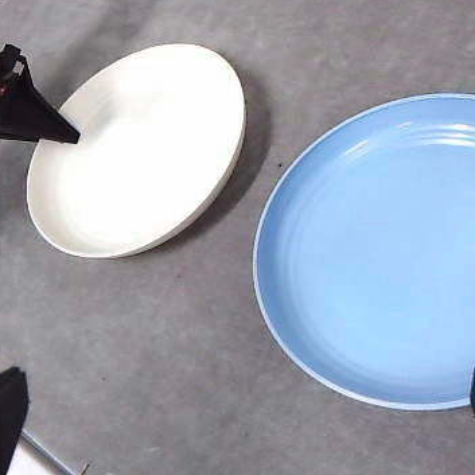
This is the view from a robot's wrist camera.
how far till the fingertips are even with the blue plate at (433, 241)
Report lengths in inches. Return JSON.
Answer:
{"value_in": 9.2}
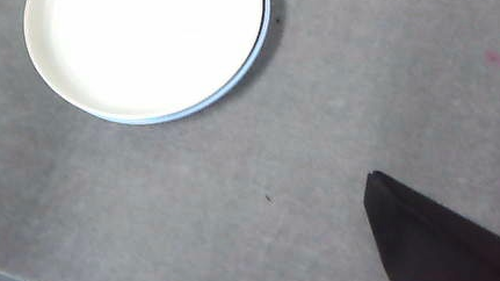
how far till the fingertips are even with the white plate at (146, 11)
Report lengths in inches. Return JSON.
Answer:
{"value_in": 13.7}
